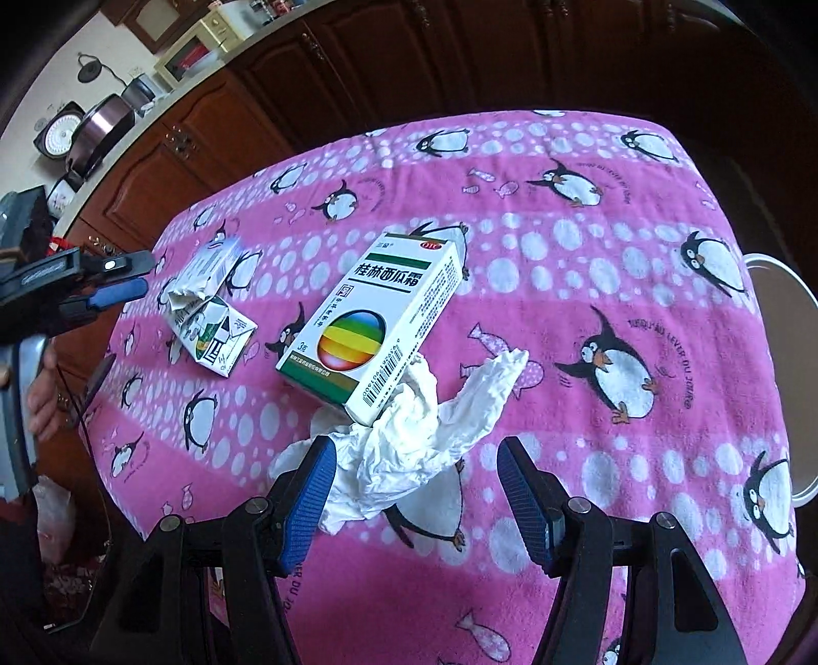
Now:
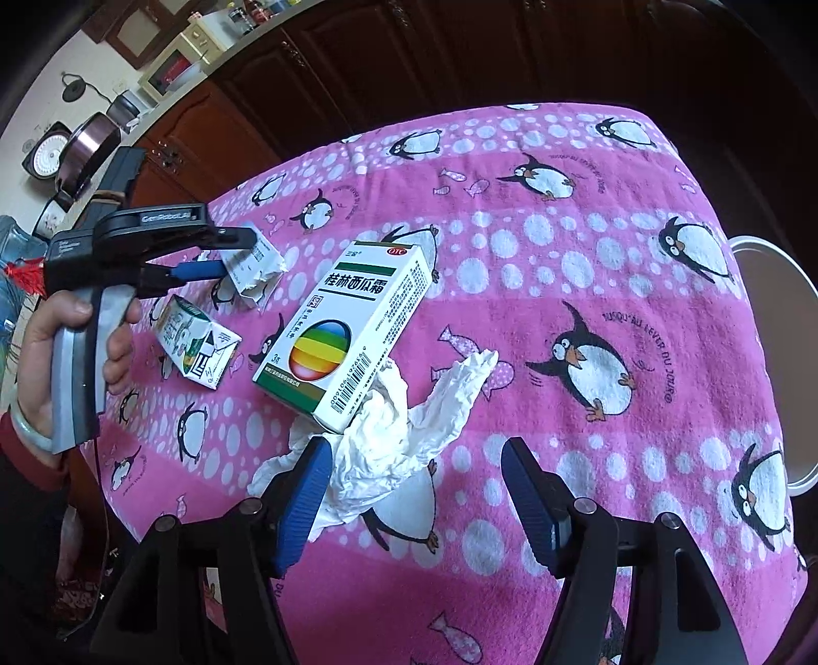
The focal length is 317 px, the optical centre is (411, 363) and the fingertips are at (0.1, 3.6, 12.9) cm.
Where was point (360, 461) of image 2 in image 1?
[390, 454]
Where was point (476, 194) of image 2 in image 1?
[506, 195]
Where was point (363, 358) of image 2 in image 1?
[396, 351]
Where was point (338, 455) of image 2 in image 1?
[367, 448]
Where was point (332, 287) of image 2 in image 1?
[363, 277]
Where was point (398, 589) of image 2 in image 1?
[422, 587]
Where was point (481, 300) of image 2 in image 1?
[512, 300]
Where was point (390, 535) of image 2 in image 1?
[414, 532]
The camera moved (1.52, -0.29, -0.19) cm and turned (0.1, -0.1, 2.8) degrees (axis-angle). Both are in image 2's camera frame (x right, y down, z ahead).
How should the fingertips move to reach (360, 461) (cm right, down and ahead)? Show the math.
In image 1: (390, 454)
Lens distortion: small
Without the rotation = (390, 454) rotated by (-0.1, 0.1, -2.8) degrees = (395, 455)
Shift in x = 395 - 360 = 35 px
Pixels from centre = 395 - 411 = -16 px
Depth = (focal length * move right - pixels from centre * move ahead) / shift = (317 * 1.52 - (-16) * (-0.19)) / 35 = (481.84 - 3.04) / 35 = 478.8 / 35 = 13.7 cm
Right of the camera: about -2.3 cm
Down from the camera: about 4.4 cm
From the fingertips = (right, down, depth) - fingertips = (-2.3, 4.4, 13.7) - (0.1, 3.6, 12.9) = (-2.4, 0.8, 0.8) cm
Between the fingers? maybe
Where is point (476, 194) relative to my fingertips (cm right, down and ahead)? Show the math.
In image 1: (506, 195)
Lens distortion: too large to triangulate
Depth by eye: about 19.3 cm
Right of the camera: about 4.5 cm
Down from the camera: about -11.7 cm
From the fingertips = (right, down, depth) - fingertips = (4.5, -11.7, 19.3) - (0.1, 3.6, 12.9) = (4.4, -15.3, 6.4) cm
Between the fingers? no
